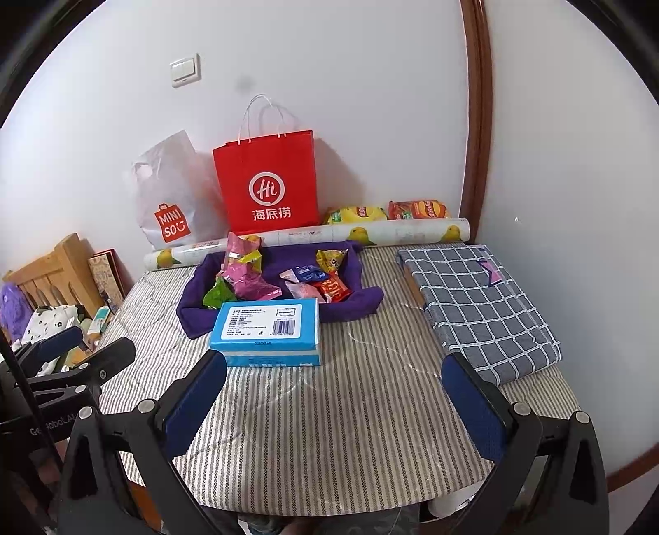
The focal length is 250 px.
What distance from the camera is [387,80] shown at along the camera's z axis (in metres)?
0.50

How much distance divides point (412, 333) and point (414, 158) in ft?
1.66

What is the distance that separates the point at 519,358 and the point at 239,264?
0.51m

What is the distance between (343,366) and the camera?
1.145 feet

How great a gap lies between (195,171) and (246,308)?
0.39 m

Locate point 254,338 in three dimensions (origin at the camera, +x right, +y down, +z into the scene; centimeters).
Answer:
(-10.8, 7.8, 32.2)

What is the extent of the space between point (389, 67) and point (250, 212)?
0.53 meters

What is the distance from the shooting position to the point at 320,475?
0.22 metres

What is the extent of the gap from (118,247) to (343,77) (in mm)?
933

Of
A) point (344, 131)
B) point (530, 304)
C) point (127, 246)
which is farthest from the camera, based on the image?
point (127, 246)

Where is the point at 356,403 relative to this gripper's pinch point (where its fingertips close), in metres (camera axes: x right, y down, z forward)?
(0.026, 0.124, 0.171)

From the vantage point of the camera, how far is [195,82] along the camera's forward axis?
43.6 cm

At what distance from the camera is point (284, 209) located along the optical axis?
0.58 meters

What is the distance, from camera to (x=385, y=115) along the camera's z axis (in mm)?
560

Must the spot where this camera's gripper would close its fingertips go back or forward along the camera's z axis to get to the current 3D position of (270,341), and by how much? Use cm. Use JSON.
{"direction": "forward", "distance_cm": 18.9}

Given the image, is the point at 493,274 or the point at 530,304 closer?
the point at 530,304

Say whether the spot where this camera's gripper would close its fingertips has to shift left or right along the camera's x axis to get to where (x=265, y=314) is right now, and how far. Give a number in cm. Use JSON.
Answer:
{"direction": "left", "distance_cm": 10.3}

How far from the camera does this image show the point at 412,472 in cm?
22.0

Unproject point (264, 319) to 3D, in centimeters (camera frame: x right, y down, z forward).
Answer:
(-10.1, 5.6, 34.9)

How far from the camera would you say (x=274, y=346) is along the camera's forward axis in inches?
12.63

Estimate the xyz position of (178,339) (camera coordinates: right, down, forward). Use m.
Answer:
(-0.287, 0.110, 0.393)

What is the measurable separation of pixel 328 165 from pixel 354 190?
0.337 ft

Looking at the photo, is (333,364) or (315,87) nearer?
(333,364)

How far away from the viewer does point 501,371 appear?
285 mm

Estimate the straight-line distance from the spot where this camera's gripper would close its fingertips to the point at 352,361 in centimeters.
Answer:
24.2

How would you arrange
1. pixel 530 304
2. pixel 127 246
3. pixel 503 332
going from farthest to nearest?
pixel 127 246, pixel 530 304, pixel 503 332

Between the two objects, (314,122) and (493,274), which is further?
(314,122)
